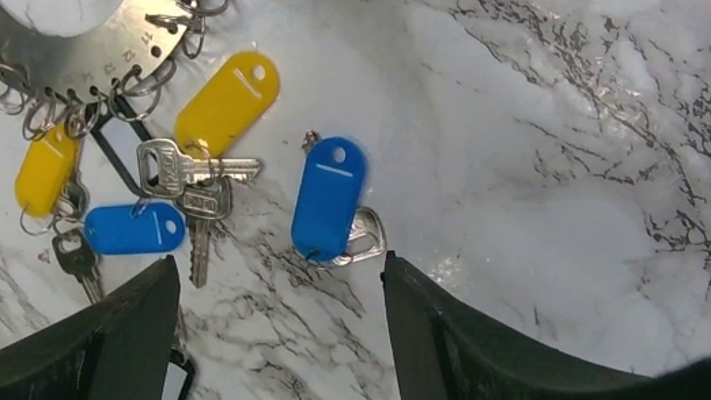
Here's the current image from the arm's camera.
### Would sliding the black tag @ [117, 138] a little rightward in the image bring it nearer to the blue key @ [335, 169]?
yes

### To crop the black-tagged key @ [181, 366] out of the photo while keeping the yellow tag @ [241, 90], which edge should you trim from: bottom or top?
bottom

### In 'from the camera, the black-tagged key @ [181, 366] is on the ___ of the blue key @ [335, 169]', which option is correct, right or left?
left

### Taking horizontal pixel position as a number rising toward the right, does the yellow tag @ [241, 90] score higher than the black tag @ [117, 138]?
yes

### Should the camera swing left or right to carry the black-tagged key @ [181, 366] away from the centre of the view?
right

